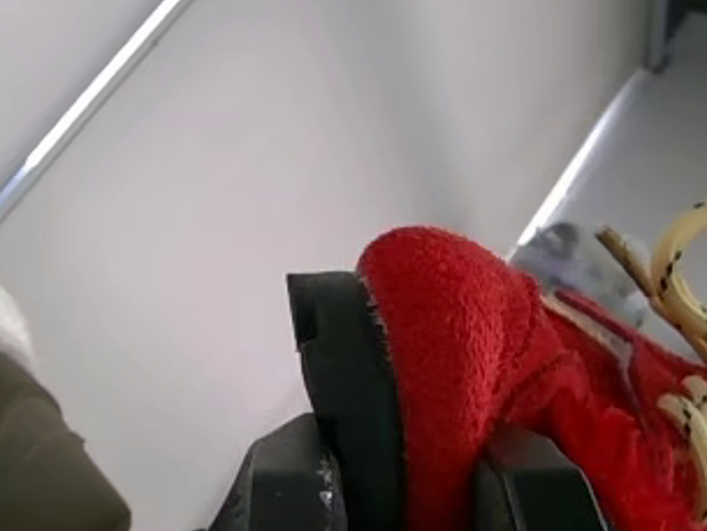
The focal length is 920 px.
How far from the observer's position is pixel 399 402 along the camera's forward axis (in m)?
0.087

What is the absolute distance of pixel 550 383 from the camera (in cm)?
10.3

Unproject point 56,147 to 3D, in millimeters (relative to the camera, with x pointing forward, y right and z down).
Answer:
(1099, -355, -141)

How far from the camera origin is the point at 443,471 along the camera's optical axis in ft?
0.272

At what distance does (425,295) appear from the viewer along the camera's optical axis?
96 millimetres

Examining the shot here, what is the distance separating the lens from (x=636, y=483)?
0.103 m

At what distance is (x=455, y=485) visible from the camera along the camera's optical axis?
0.083m

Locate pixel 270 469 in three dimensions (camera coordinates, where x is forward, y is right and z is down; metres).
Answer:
(0.078, -0.007, 0.018)

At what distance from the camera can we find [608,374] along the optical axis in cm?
11.8

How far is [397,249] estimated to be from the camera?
0.103 meters

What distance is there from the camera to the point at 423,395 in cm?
8.7

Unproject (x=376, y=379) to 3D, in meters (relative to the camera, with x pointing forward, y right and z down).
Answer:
(0.090, 0.002, 0.011)
